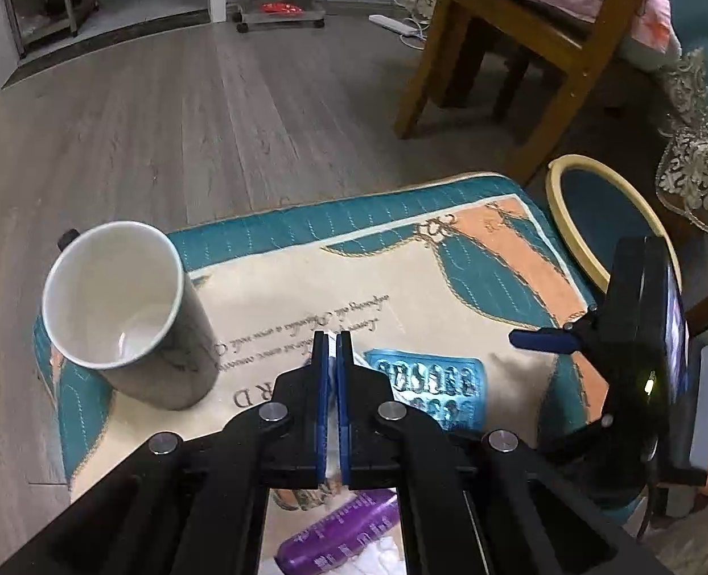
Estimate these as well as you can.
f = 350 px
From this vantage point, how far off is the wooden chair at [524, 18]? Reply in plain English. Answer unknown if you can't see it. 14.9 in or so.
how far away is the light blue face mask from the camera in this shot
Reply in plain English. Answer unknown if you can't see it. unknown
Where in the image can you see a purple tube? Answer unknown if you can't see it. [336, 530]
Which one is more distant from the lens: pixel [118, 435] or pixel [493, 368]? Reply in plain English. Pixel [493, 368] is more distant.
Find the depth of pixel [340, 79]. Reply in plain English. It's roughly 34.9 in from the lens.
